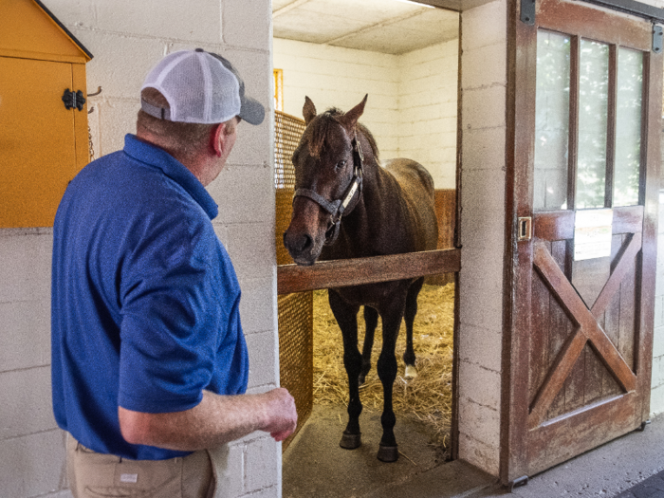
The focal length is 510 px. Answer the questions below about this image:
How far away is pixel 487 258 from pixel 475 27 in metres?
1.08

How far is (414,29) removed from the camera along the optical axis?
684cm

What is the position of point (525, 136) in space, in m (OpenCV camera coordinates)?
(0.86, -0.51, 2.30)

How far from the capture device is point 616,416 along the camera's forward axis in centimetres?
287

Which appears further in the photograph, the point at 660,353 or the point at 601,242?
the point at 660,353

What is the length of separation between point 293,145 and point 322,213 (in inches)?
28.2

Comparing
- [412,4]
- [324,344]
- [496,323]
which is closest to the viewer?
[496,323]

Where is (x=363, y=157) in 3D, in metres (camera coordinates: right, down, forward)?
(0.16, -0.46, 2.58)

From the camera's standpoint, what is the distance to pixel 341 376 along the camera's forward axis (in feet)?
12.5

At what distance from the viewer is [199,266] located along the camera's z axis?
2.66 feet

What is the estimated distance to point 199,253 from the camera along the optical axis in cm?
82

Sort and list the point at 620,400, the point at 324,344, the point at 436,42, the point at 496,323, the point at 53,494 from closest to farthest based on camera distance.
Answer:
the point at 53,494 → the point at 496,323 → the point at 620,400 → the point at 324,344 → the point at 436,42

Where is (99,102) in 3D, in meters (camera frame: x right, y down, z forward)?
(-0.66, -0.42, 1.47)

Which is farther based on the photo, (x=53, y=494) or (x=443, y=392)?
(x=443, y=392)

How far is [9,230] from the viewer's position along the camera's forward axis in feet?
4.50

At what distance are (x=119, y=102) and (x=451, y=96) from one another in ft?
22.2

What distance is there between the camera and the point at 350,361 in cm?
293

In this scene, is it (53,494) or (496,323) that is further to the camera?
(496,323)

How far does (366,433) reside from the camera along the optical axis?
9.88ft

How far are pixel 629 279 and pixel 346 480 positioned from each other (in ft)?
6.26

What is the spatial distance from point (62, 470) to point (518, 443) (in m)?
1.93

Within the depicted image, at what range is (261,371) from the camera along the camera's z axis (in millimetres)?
1825

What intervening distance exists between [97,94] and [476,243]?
1.76 meters
